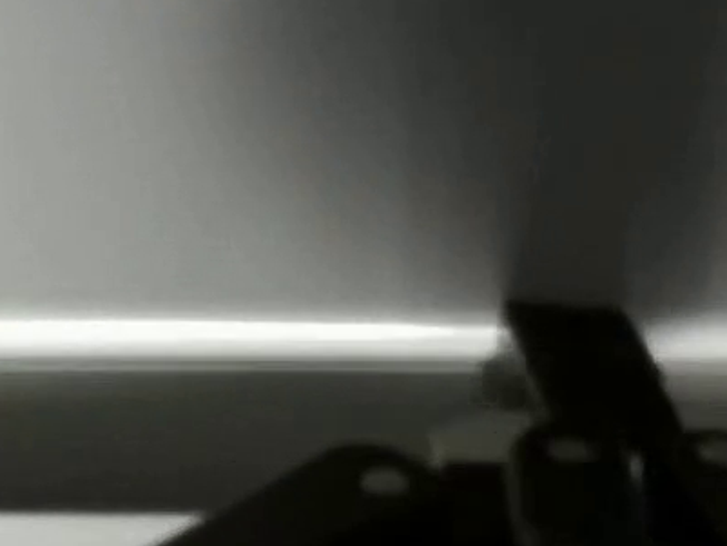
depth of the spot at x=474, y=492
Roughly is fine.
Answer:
Seen from the camera, the spot at x=474, y=492 lies at a depth of 13 cm.
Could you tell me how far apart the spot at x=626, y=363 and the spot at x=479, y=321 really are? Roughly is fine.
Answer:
Taking depth into account, the spot at x=626, y=363 and the spot at x=479, y=321 are 3 cm apart.
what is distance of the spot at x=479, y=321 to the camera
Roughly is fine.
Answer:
From the viewpoint of this photo, the spot at x=479, y=321 is 19 cm away.
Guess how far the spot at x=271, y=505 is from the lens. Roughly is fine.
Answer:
The z-distance from the camera to the spot at x=271, y=505 is 12 cm.
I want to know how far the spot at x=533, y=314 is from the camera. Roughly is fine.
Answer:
Measured from the camera, the spot at x=533, y=314 is 18 cm away.
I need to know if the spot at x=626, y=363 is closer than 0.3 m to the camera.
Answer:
yes
